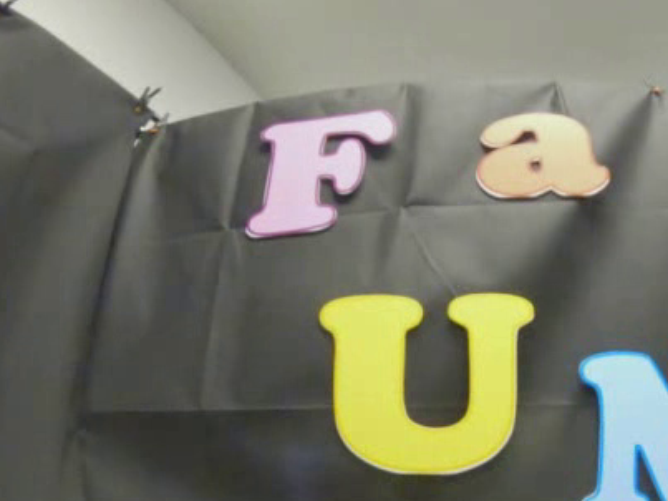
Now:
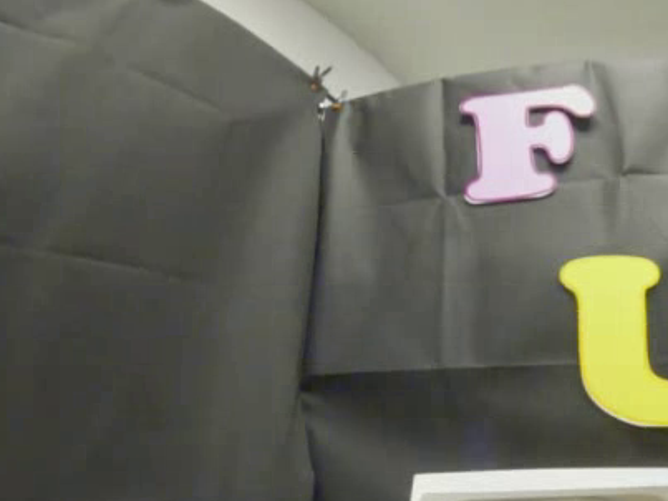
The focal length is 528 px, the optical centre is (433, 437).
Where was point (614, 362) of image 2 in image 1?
[368, 407]
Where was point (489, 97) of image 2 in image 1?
[294, 123]
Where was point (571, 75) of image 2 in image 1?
[383, 99]
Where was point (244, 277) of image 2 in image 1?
[25, 313]
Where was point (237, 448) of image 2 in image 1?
[10, 486]
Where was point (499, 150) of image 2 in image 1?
[288, 180]
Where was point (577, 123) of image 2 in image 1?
[372, 151]
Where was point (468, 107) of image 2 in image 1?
[269, 133]
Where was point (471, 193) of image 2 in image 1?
[252, 226]
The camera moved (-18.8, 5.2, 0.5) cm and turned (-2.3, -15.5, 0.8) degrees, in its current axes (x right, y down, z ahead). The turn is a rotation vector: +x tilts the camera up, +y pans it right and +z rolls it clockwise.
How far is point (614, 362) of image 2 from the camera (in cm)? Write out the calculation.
In image 1: (368, 407)
Lens distortion: too large to triangulate
Estimated depth ≈ 87.9 cm
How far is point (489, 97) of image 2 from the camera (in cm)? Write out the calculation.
In image 1: (294, 123)
Lens distortion: too large to triangulate
Estimated depth ≈ 95.7 cm
